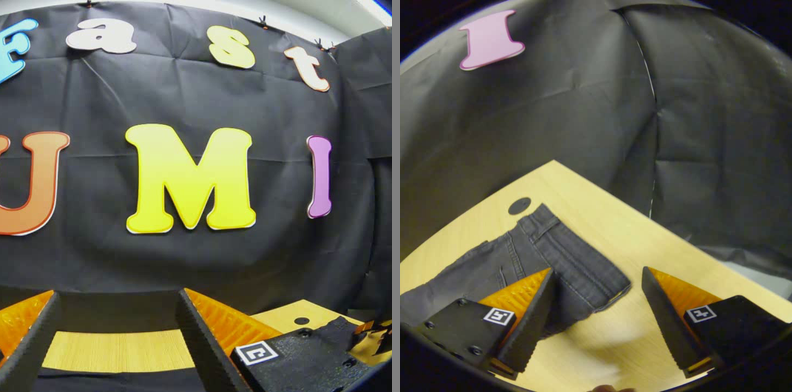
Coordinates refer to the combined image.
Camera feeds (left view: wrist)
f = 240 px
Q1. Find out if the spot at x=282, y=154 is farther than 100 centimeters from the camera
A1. no

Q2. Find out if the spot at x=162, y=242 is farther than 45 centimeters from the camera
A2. yes

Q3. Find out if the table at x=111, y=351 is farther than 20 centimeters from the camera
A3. yes

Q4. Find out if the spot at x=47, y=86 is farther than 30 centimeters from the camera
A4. yes

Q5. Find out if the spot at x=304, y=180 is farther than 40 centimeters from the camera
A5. yes

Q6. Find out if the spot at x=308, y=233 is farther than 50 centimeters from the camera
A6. yes

